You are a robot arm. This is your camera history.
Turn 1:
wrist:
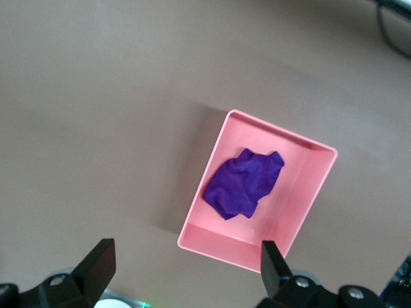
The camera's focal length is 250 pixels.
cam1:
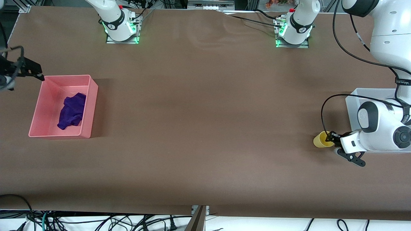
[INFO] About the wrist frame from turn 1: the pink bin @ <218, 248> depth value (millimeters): 585
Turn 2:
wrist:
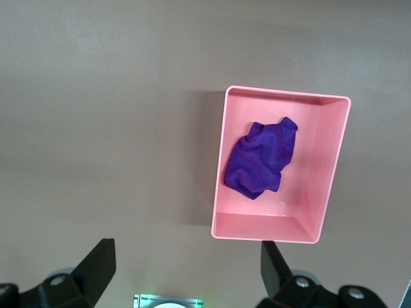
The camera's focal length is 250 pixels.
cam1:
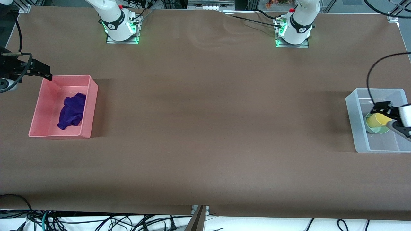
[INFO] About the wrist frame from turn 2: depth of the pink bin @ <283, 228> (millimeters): 586
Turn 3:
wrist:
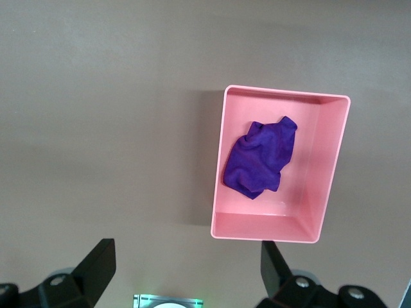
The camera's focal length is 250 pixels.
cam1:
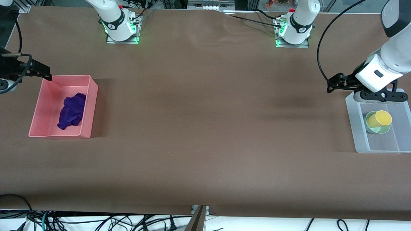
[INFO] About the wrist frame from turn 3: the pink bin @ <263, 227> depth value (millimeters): 579
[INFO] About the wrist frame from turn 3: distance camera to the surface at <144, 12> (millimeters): 505
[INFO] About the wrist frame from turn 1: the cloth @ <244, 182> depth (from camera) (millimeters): 577
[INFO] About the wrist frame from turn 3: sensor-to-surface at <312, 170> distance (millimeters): 583
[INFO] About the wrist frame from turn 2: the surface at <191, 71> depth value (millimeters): 539
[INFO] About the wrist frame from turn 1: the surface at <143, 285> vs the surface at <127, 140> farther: surface at <143, 285>
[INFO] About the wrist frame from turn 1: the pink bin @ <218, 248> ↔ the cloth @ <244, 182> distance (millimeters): 165
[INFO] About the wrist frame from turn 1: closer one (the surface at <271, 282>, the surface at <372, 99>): surface at <271, 282>
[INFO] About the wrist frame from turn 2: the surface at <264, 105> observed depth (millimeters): 562
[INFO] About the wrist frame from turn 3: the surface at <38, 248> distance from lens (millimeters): 641
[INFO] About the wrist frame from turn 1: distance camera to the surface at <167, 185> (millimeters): 616
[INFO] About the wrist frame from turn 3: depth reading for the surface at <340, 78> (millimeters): 548
